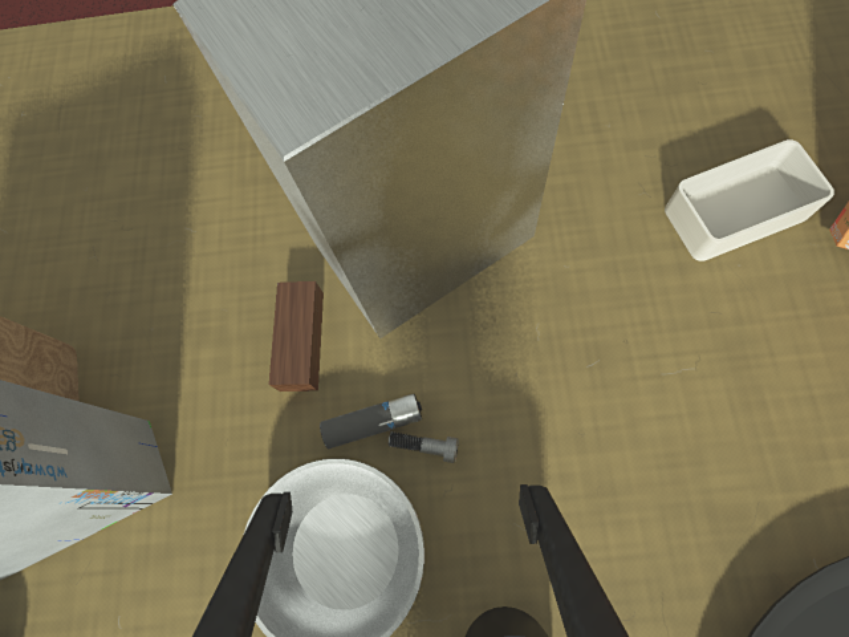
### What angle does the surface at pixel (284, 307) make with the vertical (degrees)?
roughly 90 deg

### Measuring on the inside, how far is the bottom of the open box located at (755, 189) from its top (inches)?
roughly 0.9 inches

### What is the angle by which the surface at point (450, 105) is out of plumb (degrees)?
roughly 0 deg

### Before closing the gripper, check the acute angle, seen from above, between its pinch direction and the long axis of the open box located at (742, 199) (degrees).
roughly 19 deg

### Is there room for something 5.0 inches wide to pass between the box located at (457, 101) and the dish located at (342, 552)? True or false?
false

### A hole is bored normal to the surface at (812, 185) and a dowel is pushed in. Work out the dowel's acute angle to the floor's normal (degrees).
roughly 90 deg

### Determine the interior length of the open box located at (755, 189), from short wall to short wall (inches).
roughly 2.6 inches

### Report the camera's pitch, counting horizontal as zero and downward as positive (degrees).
roughly 71 deg

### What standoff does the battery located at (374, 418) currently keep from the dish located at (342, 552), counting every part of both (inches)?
roughly 0.5 inches

